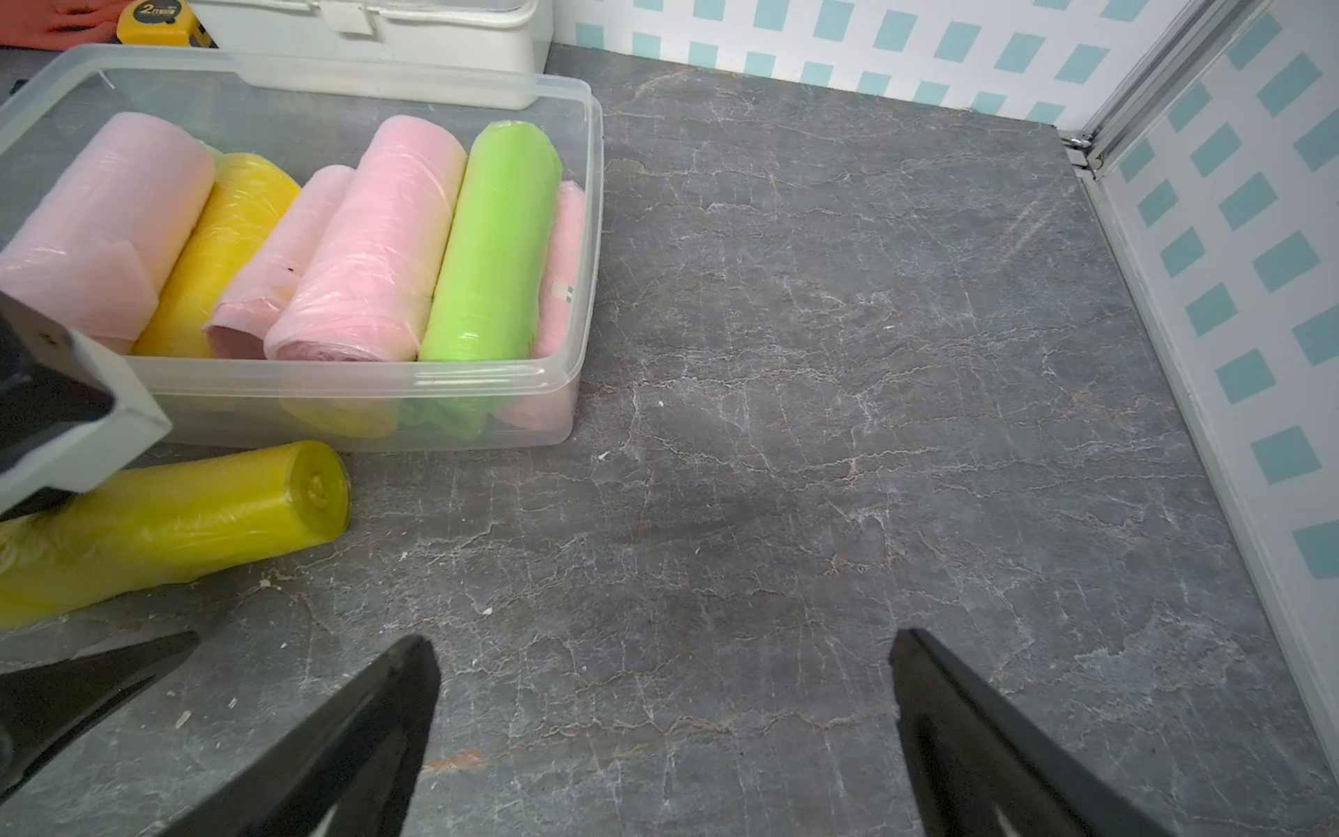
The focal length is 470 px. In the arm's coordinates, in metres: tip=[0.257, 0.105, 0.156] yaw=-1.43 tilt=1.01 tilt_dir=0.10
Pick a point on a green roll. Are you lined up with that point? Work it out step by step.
Green roll: at (485, 298)
Going straight down, the gripper lands at: (640, 694)
Gap right in the image ≈ -0.079 m
Gap up in the image ≈ 0.144 m
Image right, in the arm's axes = (cos(yaw), sin(yaw)) = (cos(-1.43), sin(-1.43)) = (0.140, -0.990)
Image up, in the arm's axes = (-sin(yaw), cos(yaw)) = (0.990, 0.140)
Move = gap right × image right + gap up × image up = -0.079 × (0.140, -0.990) + 0.144 × (0.990, 0.140) = (0.132, 0.098) m
Goal = tip + move = (0.257, 0.105) + (0.132, 0.098) = (0.389, 0.203) m
Distance to move = √(0.132² + 0.098²) = 0.164 m
Lined up (within 0.02 m)? 0.164 ≥ 0.02, so no
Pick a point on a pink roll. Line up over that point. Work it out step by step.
Pink roll: at (356, 315)
Going straight down, the gripper lands at: (640, 694)
Gap right in the image ≈ -0.127 m
Gap up in the image ≈ 0.126 m
Image right, in the arm's axes = (cos(yaw), sin(yaw)) = (cos(-1.43), sin(-1.43)) = (0.140, -0.990)
Image up, in the arm's axes = (-sin(yaw), cos(yaw)) = (0.990, 0.140)
Move = gap right × image right + gap up × image up = -0.127 × (0.140, -0.990) + 0.126 × (0.990, 0.140) = (0.107, 0.143) m
Goal = tip + move = (0.257, 0.105) + (0.107, 0.143) = (0.364, 0.248) m
Distance to move = √(0.107² + 0.143²) = 0.179 m
Lined up to begin with (within 0.02 m)? 0.179 ≥ 0.02, so no
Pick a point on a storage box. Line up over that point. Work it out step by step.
Storage box: at (406, 390)
Going straight down, the gripper lands at: (640, 694)
Gap right in the image ≈ -0.100 m
Gap up in the image ≈ 0.097 m
Image right, in the arm's axes = (cos(yaw), sin(yaw)) = (cos(-1.43), sin(-1.43)) = (0.140, -0.990)
Image up, in the arm's axes = (-sin(yaw), cos(yaw)) = (0.990, 0.140)
Move = gap right × image right + gap up × image up = -0.100 × (0.140, -0.990) + 0.097 × (0.990, 0.140) = (0.082, 0.113) m
Goal = tip + move = (0.257, 0.105) + (0.082, 0.113) = (0.339, 0.218) m
Distance to move = √(0.082² + 0.113²) = 0.140 m
Lined up to begin with (within 0.02 m)? 0.140 ≥ 0.02, so no
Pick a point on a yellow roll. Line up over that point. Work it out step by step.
Yellow roll: at (169, 524)
Going straight down, the gripper lands at: (640, 694)
Gap right in the image ≈ -0.208 m
Gap up in the image ≈ 0.057 m
Image right, in the arm's axes = (cos(yaw), sin(yaw)) = (cos(-1.43), sin(-1.43)) = (0.140, -0.990)
Image up, in the arm's axes = (-sin(yaw), cos(yaw)) = (0.990, 0.140)
Move = gap right × image right + gap up × image up = -0.208 × (0.140, -0.990) + 0.057 × (0.990, 0.140) = (0.027, 0.214) m
Goal = tip + move = (0.257, 0.105) + (0.027, 0.214) = (0.284, 0.319) m
Distance to move = √(0.027² + 0.214²) = 0.216 m
Lined up to begin with (within 0.02 m)? 0.216 ≥ 0.02, so no
